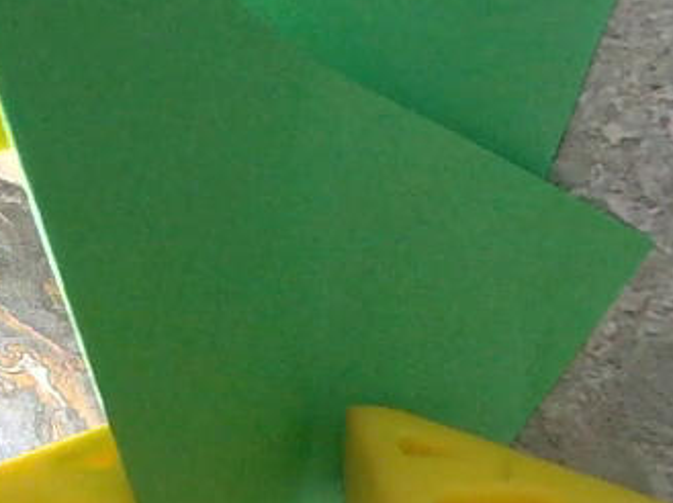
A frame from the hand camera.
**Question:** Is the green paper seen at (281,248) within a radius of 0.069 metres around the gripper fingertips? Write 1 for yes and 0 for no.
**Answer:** 1

